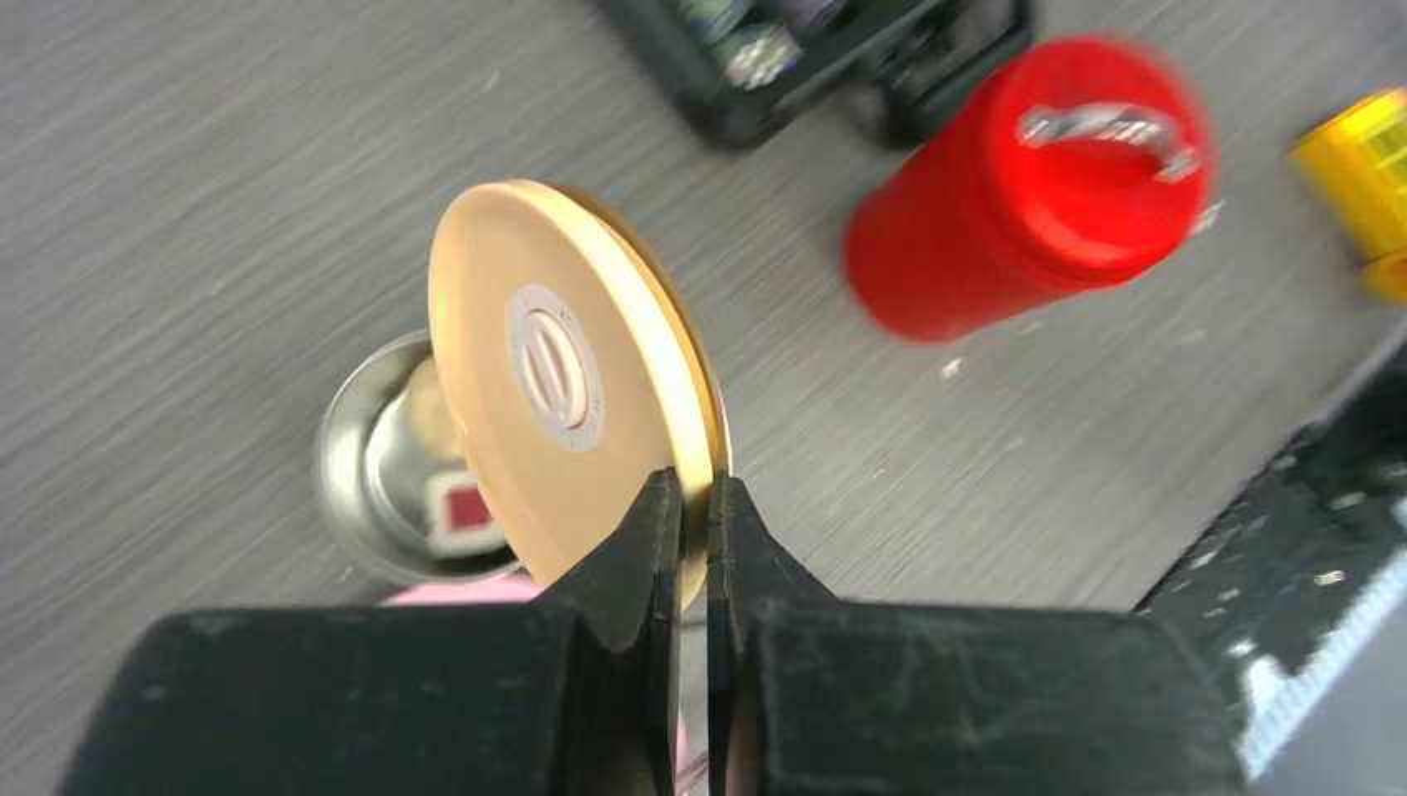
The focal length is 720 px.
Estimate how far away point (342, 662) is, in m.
0.032
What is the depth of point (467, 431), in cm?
20.8
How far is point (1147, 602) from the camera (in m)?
0.455
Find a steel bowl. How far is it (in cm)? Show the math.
Pixel: (357, 465)
Opposite edges: (354, 372), (437, 581)
Span in pixels = √((437 - 354)² + (581 - 372)²) = 225 px
Actual span ≈ 10.5 cm
Depth = focal length · actual span / span in pixels = 720 · 10.5 / 225 = 33.6 cm
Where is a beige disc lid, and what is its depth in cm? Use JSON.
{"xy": [563, 382], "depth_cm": 17.2}
